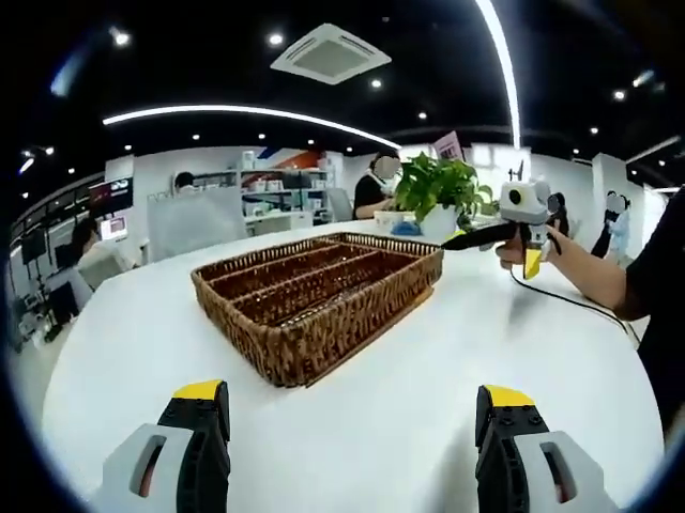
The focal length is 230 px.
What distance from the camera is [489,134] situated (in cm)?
330.2

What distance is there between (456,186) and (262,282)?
0.656 m

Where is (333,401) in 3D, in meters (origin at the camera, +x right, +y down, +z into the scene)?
(-0.015, 0.084, 0.139)

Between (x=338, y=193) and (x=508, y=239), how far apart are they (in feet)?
5.779

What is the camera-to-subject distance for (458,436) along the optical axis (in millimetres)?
102

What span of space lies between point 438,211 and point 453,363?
66.9 cm

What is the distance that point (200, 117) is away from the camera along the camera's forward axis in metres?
2.557

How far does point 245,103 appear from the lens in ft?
8.112

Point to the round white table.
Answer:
(428,362)

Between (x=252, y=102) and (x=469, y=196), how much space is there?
12.209 feet

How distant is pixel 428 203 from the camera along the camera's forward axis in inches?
27.73

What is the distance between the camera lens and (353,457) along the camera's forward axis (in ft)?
0.315

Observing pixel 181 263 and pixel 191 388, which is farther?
pixel 181 263

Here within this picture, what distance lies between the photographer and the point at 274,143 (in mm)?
4609

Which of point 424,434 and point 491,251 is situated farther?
point 491,251

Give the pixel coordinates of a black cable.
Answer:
(582, 305)

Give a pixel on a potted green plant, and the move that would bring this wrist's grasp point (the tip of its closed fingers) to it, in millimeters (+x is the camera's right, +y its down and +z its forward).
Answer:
(439, 187), offset (274, -347, 538)

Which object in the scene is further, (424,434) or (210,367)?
(210,367)

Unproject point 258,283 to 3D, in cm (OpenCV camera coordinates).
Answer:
(-13.8, 0.7, 30.1)

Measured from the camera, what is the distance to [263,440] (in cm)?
10.2

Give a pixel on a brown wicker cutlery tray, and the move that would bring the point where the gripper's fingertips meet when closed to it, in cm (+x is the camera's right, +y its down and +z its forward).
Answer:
(321, 288), offset (-4.1, -3.8, 16.1)
